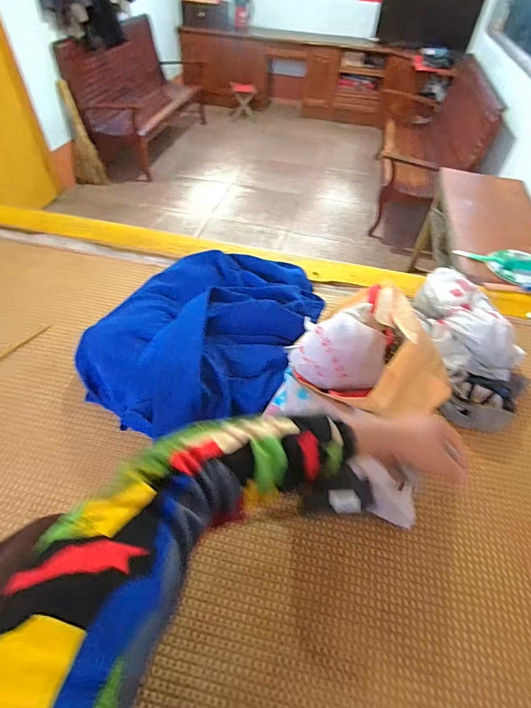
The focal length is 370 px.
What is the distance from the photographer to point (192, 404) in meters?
0.750

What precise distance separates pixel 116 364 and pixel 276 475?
65.8 cm

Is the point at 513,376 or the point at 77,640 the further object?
the point at 513,376

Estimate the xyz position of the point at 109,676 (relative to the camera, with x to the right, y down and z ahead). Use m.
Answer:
(-0.069, 0.142, 0.162)

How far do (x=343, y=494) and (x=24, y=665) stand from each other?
0.257m

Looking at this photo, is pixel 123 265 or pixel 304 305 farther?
pixel 123 265

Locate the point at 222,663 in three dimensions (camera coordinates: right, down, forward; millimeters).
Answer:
(-72, 520, 618)

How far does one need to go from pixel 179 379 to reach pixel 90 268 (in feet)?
2.681

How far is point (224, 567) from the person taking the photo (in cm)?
70.9

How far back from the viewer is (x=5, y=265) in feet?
4.710

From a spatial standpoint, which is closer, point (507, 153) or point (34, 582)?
point (34, 582)

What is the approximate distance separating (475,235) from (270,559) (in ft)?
5.214

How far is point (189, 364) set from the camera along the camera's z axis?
2.610ft

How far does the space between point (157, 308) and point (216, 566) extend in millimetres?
585

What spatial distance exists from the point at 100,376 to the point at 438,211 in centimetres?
178.0

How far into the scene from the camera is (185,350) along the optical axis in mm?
815

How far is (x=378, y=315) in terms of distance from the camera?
79.6 cm

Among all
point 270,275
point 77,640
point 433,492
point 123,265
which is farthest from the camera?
point 123,265

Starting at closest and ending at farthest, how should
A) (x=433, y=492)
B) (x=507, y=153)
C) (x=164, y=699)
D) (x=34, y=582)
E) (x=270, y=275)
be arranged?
(x=34, y=582) < (x=164, y=699) < (x=433, y=492) < (x=270, y=275) < (x=507, y=153)

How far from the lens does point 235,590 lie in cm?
68.8

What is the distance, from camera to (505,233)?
162.8 centimetres

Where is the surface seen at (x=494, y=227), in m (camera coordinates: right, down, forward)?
(1.028, -0.566, 1.651)

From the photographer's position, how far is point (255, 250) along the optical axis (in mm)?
1443
